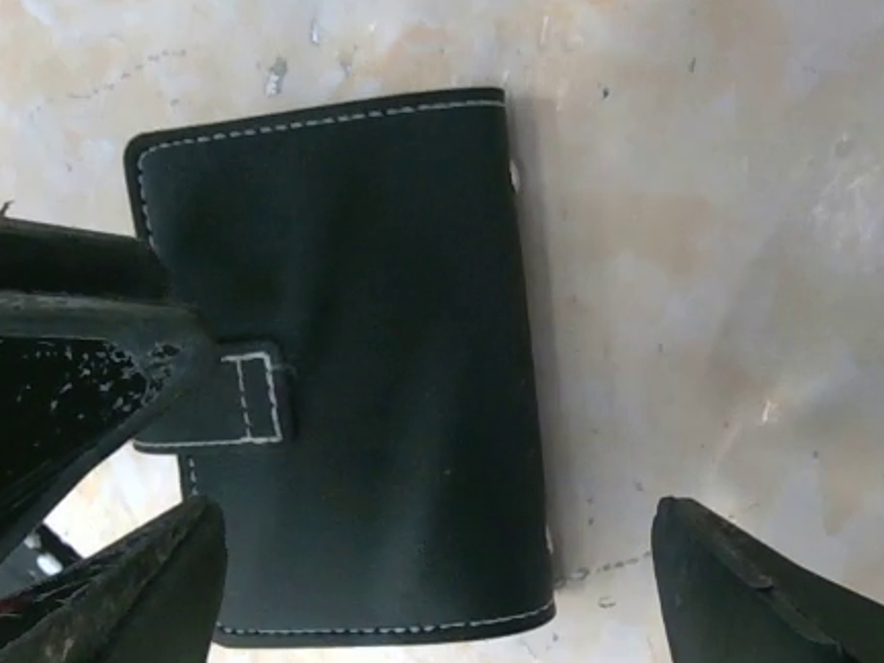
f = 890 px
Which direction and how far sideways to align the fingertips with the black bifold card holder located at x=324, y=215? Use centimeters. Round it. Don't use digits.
left by two centimetres

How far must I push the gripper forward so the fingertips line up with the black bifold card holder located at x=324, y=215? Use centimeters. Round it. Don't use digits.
five centimetres

